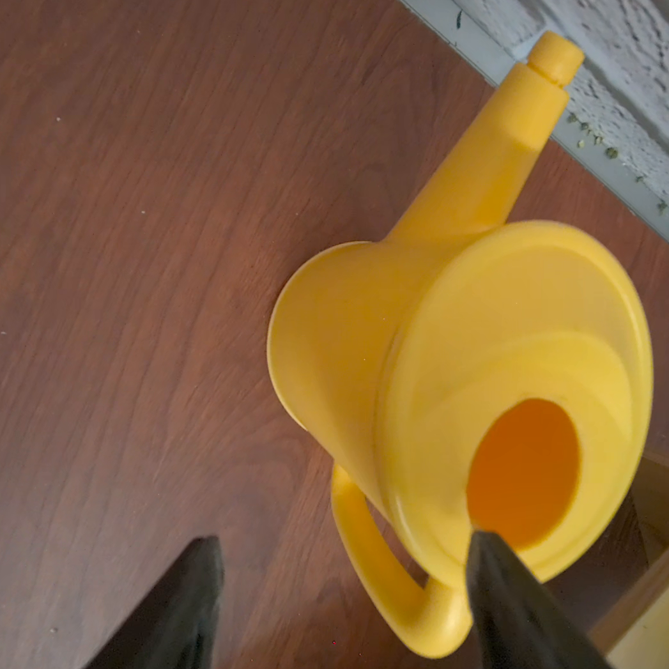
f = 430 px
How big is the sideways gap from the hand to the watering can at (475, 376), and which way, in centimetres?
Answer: right 2.9
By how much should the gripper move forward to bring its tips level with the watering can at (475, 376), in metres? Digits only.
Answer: 0.020
